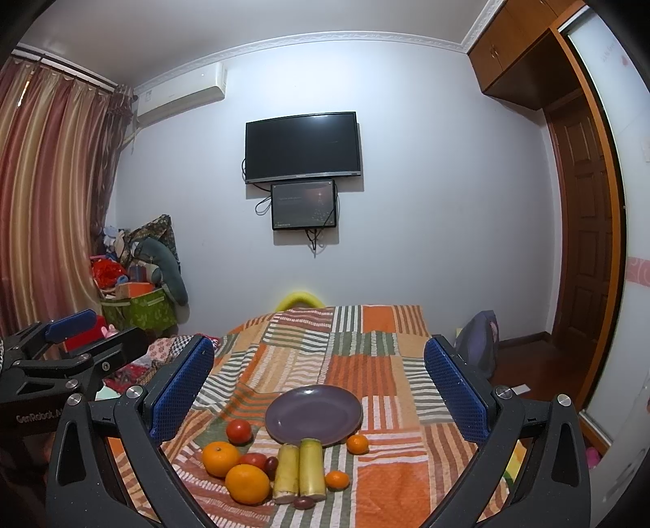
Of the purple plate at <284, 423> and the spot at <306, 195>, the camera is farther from the spot at <306, 195>.
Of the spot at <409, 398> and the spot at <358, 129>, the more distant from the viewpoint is the spot at <358, 129>.
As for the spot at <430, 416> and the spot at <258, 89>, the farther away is the spot at <258, 89>.
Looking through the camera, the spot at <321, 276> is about 1.60 m away.
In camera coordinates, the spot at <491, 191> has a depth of 1.40 m.
